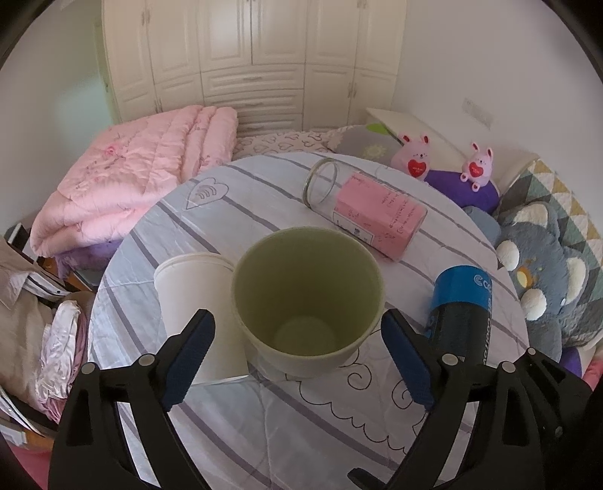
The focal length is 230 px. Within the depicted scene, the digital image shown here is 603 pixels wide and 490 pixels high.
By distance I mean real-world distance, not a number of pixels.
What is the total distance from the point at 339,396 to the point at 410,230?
0.16m

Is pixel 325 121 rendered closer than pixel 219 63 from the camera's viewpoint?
No

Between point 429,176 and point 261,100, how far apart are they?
1468mm

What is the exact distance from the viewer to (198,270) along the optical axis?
0.16m

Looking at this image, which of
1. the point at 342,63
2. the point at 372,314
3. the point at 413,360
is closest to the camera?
the point at 413,360

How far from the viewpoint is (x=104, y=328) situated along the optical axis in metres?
0.17

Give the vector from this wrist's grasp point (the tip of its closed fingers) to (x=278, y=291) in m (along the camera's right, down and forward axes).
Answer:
(-0.012, -0.005, 0.029)

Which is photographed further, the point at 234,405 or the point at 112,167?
the point at 112,167

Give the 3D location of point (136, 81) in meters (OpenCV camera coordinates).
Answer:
(-1.256, -1.307, 1.127)

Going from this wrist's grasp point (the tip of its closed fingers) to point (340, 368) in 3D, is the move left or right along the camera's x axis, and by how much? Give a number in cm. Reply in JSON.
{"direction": "right", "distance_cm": 3.7}

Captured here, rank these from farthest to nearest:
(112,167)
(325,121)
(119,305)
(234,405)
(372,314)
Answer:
(325,121), (112,167), (119,305), (234,405), (372,314)

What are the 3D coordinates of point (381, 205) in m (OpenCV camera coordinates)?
(0.083, -0.041, 0.217)

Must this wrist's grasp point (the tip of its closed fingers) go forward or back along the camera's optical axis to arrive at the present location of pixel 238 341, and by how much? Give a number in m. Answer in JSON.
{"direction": "forward", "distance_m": 0.023}

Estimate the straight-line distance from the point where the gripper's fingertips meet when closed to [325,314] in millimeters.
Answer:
58

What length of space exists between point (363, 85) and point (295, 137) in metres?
0.86

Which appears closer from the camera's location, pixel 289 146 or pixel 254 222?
pixel 254 222

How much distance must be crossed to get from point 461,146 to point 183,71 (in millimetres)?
1963

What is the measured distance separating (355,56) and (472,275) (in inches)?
75.25

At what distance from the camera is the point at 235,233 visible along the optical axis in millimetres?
261

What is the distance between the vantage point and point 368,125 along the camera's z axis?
116.5cm

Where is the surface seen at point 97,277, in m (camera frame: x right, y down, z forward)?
(-0.966, 0.142, 0.816)

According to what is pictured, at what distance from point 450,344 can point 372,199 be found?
0.501ft

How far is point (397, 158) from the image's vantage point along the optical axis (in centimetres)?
56.7

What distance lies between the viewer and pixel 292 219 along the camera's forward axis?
10.96 inches

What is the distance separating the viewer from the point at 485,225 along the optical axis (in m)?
0.56

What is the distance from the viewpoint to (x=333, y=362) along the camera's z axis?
9.8cm

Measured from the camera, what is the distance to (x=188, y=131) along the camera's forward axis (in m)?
0.90
